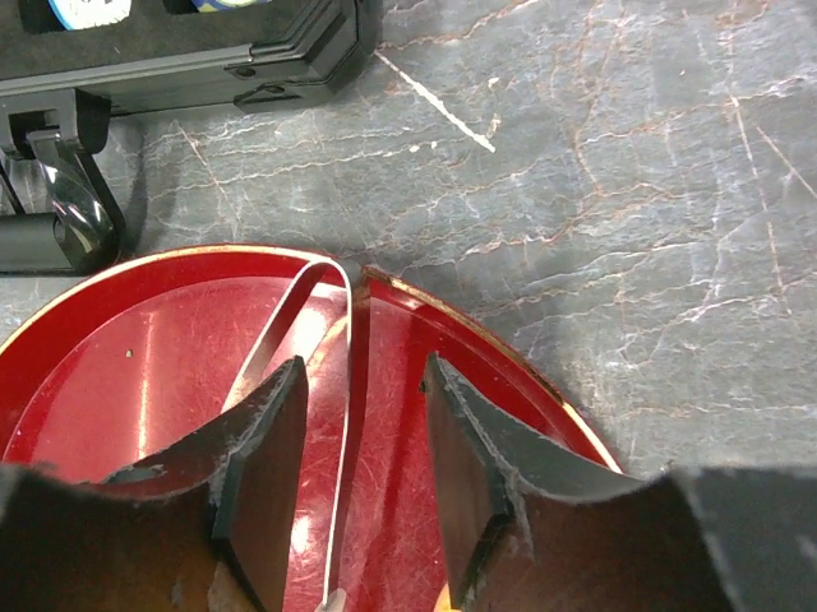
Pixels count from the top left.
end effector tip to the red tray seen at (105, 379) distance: 0.14 m.
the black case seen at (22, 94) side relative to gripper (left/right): Left.
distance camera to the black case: 0.18 m.
